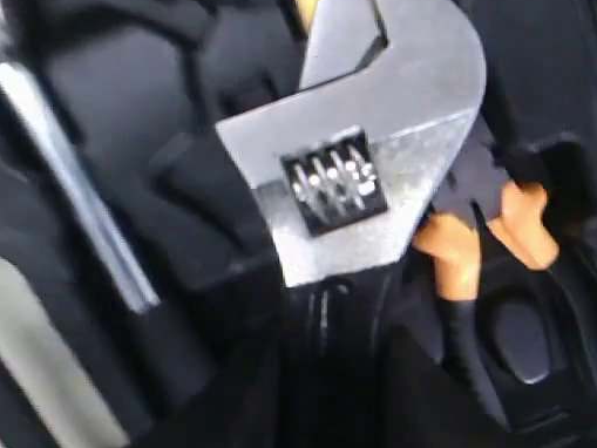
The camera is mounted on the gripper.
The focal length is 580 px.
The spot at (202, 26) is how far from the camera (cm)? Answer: 16.8 centimetres
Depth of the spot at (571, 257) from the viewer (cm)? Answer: 19.8 centimetres
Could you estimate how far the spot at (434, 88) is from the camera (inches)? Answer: 4.4 inches
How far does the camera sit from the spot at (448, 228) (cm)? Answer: 19.2 centimetres
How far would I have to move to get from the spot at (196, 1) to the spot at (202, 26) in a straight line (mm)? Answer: 7 millimetres
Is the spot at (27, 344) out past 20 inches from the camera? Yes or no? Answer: no
